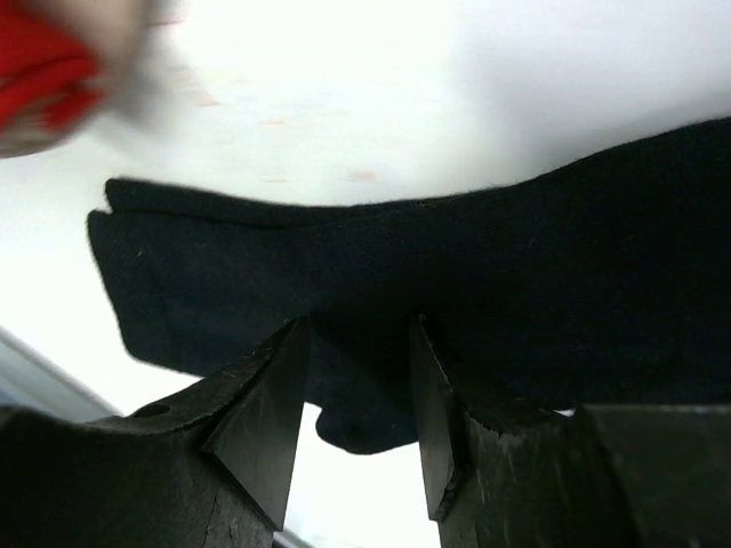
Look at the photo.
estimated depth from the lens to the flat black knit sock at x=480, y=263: 4.7 in.
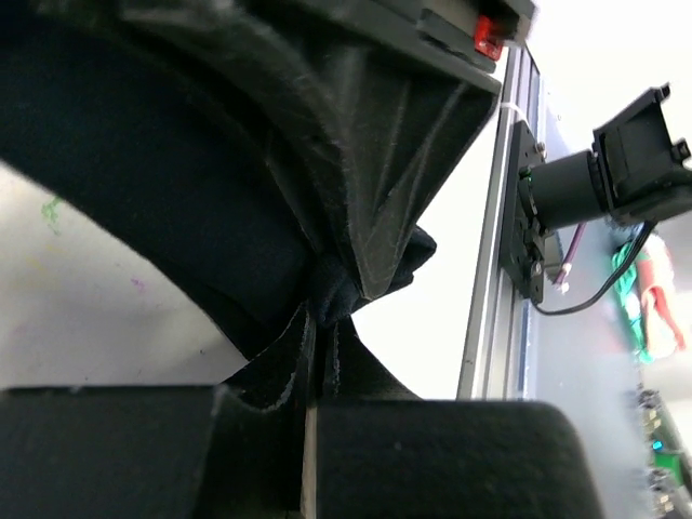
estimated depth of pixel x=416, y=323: 9.3 in.
